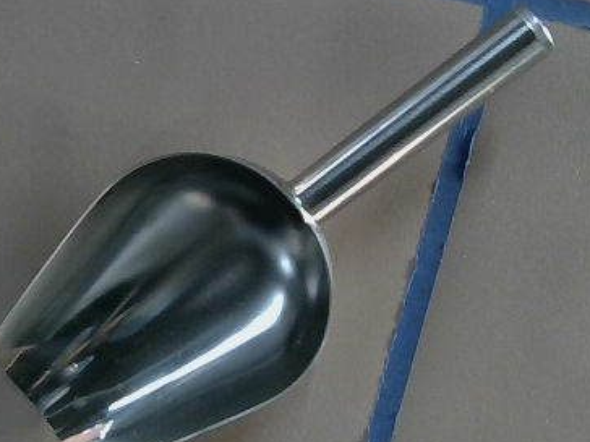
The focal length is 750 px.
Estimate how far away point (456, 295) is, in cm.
29.8
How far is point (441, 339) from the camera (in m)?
0.300
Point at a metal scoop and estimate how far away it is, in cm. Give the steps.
Pixel: (175, 313)
Edges: (38, 408), (544, 27)
Span in the image = √((544 − 38)² + (408 − 27)²) = 633 px
True span ≈ 24.0 cm
Distance from the camera = focal length × true span / span in the image = 750 × 24.0 / 633 = 28.4 cm
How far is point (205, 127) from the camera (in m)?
0.306
